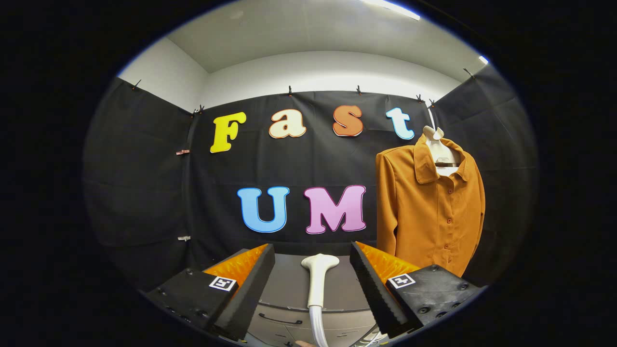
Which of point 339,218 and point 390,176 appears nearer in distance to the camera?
point 390,176

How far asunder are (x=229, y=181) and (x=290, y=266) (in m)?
0.748

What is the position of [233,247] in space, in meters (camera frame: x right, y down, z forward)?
(-0.539, 0.533, 0.900)

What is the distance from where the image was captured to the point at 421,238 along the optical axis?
32.6 cm

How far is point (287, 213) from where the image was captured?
0.909m

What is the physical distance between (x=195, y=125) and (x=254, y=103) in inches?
21.79

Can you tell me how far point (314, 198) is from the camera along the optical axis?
0.902 m

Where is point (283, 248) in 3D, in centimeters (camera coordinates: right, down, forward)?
(-17.5, 48.0, 87.4)

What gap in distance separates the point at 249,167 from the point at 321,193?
0.479 meters

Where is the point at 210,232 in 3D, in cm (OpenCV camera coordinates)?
(-73.1, 43.0, 91.2)

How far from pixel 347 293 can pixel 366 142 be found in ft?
3.030

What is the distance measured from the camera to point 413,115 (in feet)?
3.128

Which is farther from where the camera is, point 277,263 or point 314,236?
point 314,236

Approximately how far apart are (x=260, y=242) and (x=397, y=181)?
2.913 ft

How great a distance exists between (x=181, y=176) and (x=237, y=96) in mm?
858

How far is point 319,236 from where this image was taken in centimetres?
87.9

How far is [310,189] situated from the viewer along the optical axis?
2.983ft

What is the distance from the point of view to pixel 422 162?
0.350 m

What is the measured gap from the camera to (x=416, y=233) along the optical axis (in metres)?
0.331

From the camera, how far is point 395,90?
39.42 inches

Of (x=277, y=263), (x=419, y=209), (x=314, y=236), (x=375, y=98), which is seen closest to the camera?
(x=419, y=209)

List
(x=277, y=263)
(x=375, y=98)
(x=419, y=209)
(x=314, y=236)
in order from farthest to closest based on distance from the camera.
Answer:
(x=375, y=98)
(x=314, y=236)
(x=277, y=263)
(x=419, y=209)

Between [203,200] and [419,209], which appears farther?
[203,200]
